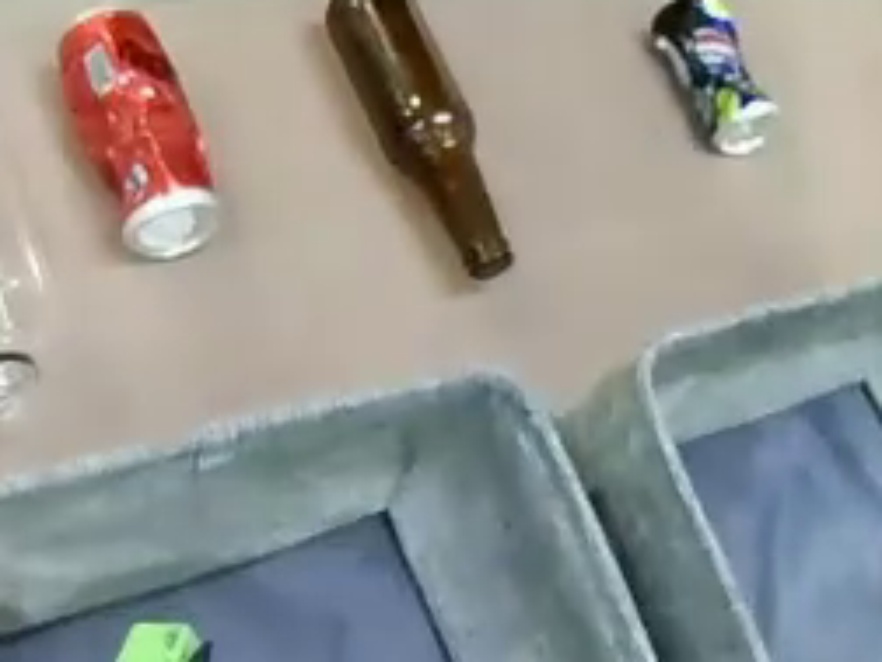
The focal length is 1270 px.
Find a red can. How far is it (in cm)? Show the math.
Pixel: (138, 124)
Opposite edges: (84, 159), (192, 108)
Size in pixels = sqrt((192 - 84)^2 + (159 - 108)^2) = 119 px
True size: about 6.0 cm
Distance from the camera = focal length * true size / size in pixels = 1270 * 6.0 / 119 = 64.0 cm
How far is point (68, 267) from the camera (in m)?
0.608
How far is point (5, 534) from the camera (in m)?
0.436
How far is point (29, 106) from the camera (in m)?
0.646
